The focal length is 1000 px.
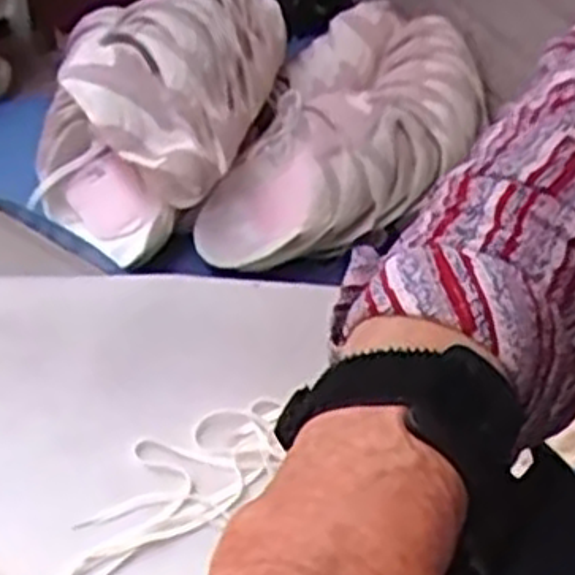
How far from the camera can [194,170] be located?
1.106 m

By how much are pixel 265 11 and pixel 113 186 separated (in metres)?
0.283

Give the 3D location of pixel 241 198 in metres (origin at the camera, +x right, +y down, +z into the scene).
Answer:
(-0.053, -0.101, 1.169)

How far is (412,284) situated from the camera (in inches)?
11.45

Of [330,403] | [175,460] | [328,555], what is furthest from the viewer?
[175,460]

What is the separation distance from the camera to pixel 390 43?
1266 millimetres

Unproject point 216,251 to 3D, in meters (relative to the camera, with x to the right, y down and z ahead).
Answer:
(-0.081, -0.040, 1.147)

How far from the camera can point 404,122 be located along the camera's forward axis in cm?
116.2

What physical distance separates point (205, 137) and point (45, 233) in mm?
211

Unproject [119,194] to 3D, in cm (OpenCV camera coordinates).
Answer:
(-21.0, -11.5, 127.3)

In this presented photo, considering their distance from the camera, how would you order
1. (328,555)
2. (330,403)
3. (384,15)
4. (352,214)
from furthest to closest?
(384,15) → (352,214) → (330,403) → (328,555)

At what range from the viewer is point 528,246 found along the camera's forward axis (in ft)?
0.969

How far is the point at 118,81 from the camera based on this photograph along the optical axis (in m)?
1.141

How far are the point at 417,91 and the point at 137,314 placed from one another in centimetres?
42.7

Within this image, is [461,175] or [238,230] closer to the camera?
[461,175]

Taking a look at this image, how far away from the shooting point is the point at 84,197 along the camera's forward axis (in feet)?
4.100

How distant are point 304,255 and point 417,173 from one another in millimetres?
163

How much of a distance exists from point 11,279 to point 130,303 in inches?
5.03

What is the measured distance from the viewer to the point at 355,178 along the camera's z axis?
44.07 inches

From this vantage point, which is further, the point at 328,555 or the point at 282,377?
the point at 282,377

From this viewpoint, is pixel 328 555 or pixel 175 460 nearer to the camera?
pixel 328 555

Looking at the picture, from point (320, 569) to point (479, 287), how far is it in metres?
0.099

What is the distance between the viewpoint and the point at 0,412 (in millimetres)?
906
